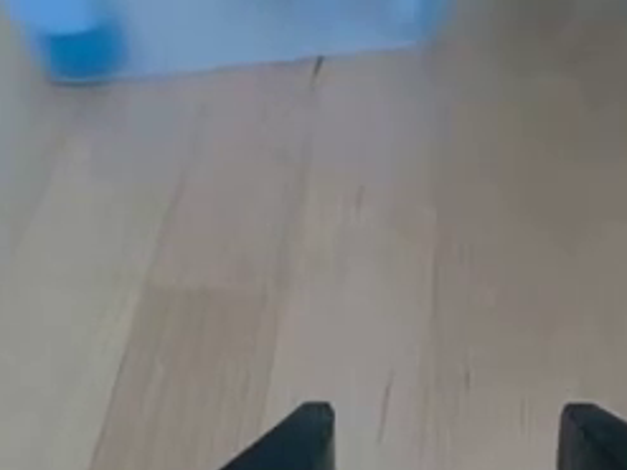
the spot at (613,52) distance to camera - 0.341m
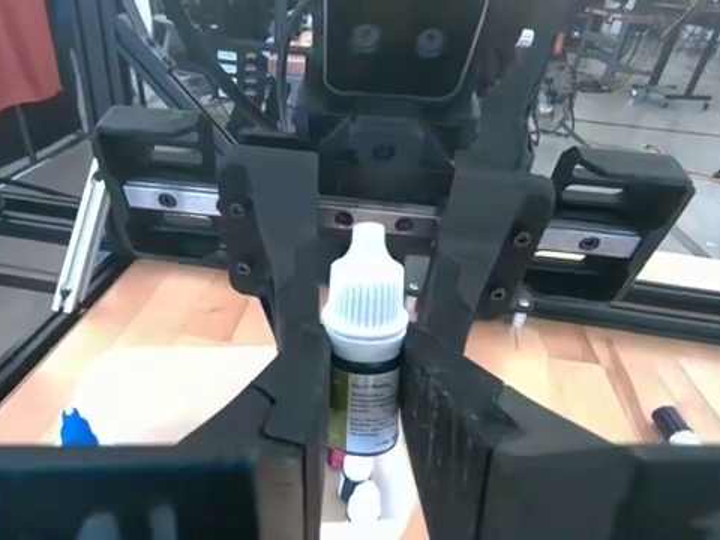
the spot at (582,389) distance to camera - 0.424m
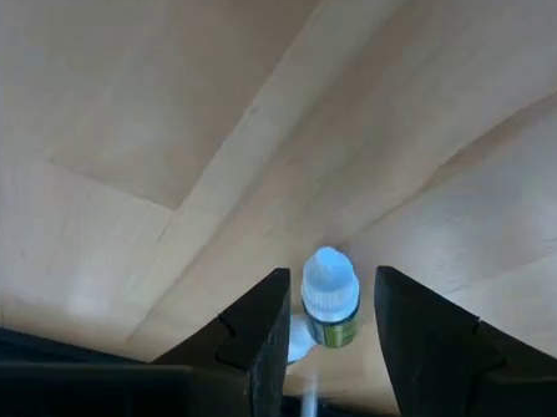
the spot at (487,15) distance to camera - 0.061m
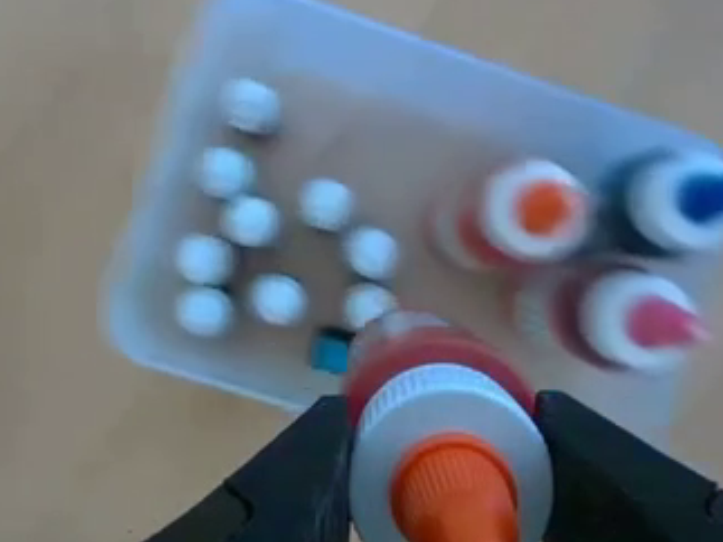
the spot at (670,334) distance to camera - 0.205m
